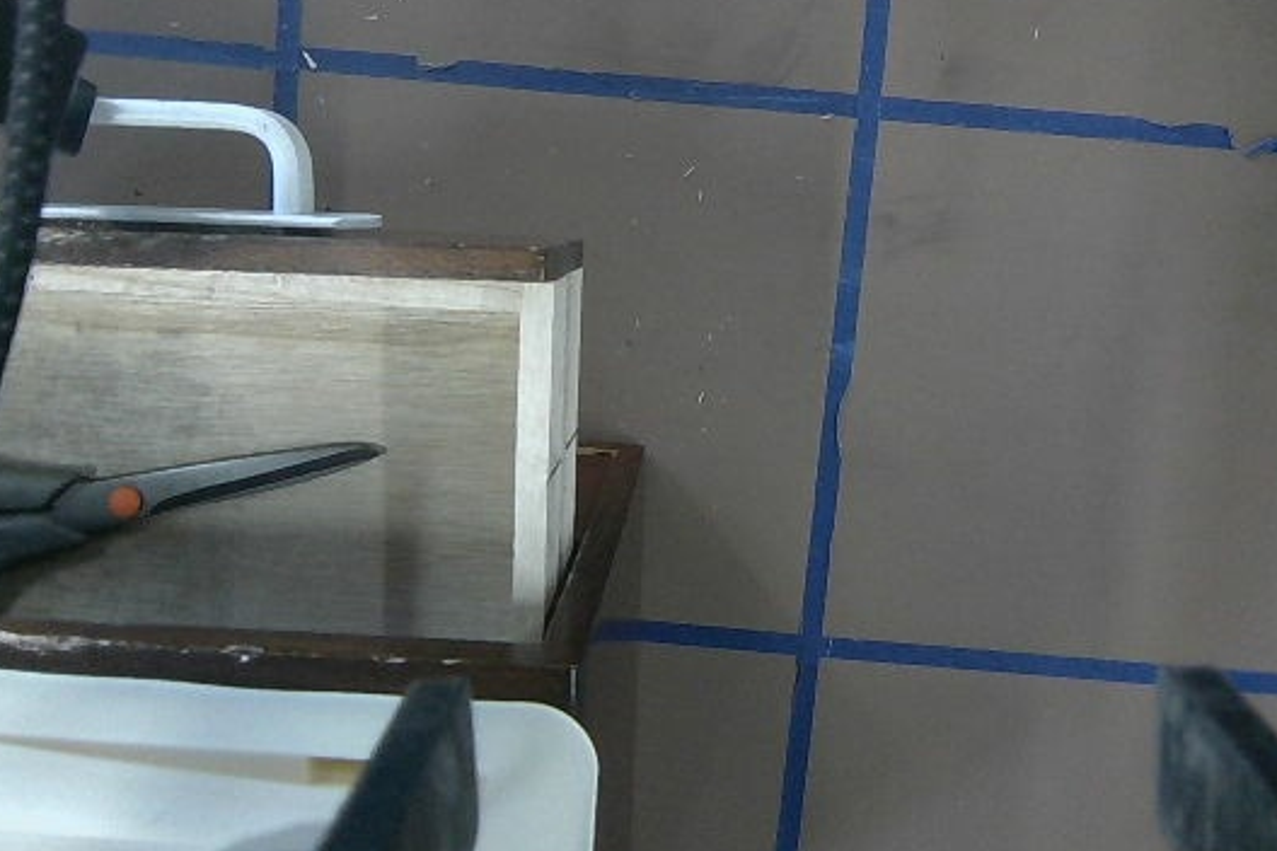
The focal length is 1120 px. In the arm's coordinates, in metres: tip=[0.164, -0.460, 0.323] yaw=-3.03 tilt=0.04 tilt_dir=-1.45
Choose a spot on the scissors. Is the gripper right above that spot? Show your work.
Scissors: pixel (214, 477)
Spot straight below the gripper: (758, 382)
Offset right in the picture ≈ -0.178 m
Offset up in the picture ≈ -0.009 m
Picture right, in the arm's axes = (cos(yaw), sin(yaw)) = (cos(-3.03), sin(-3.03)) = (-0.994, -0.111)
Picture up, in the arm's axes = (-sin(yaw), cos(yaw)) = (0.111, -0.994)
Move = offset right * picture right + offset up * picture up = -0.178 * (-0.994, -0.111) + (-0.009) * (0.111, -0.994) = (0.176, 0.029) m
New position = tip + move = (0.164, -0.460) + (0.176, 0.029) = (0.340, -0.431) m
Distance to move = sqrt(0.176^2 + 0.029^2) = 0.178 m
Lined up (within 0.02 m)? 0.178 >= 0.02, so no
